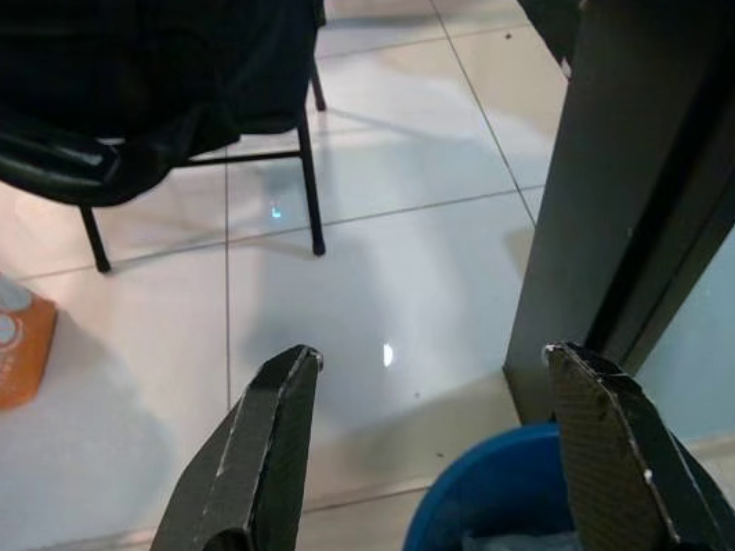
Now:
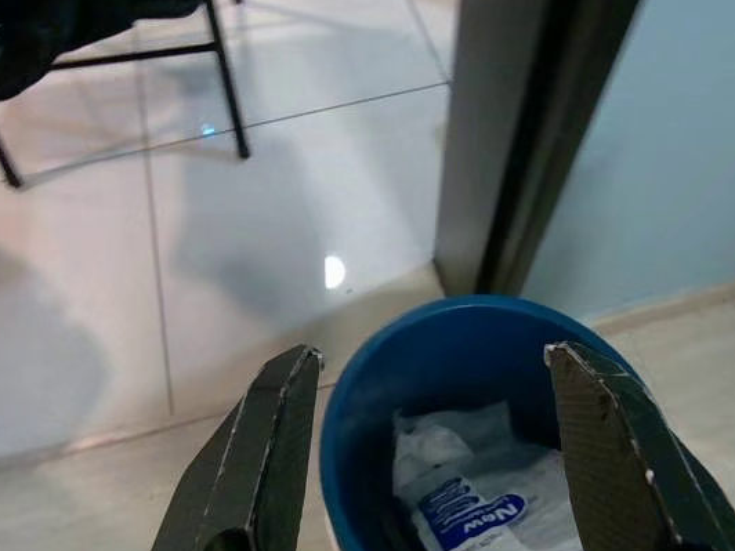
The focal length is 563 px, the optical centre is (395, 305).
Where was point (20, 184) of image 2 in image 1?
[107, 269]
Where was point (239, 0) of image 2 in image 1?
[322, 108]
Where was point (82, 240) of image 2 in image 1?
[159, 327]
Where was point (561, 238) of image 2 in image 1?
[656, 368]
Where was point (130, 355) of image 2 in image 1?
[194, 446]
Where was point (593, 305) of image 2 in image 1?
[677, 430]
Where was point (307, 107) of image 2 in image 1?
[382, 208]
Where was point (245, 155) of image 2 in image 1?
[320, 252]
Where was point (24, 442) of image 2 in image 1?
[82, 530]
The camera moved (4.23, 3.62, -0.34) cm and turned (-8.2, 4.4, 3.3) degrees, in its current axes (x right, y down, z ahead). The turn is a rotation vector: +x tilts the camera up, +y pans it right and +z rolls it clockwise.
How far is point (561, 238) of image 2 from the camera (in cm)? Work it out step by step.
In image 1: (656, 368)
Lens distortion: small
With the camera's turn undone = (656, 368) rotated by (8.2, -4.4, -3.3) degrees = (605, 273)
Shift in x = 605 - 561 = 44 px
Pixels from centre = 605 - 395 = 210 px
Depth = (focal length * move right - pixels from centre * move ahead) / shift = (563 * 4.23 - 210 * (-0.34)) / 44 = (2381.49 - (-71.4)) / 44 = 2452.89 / 44 = 55.7 cm
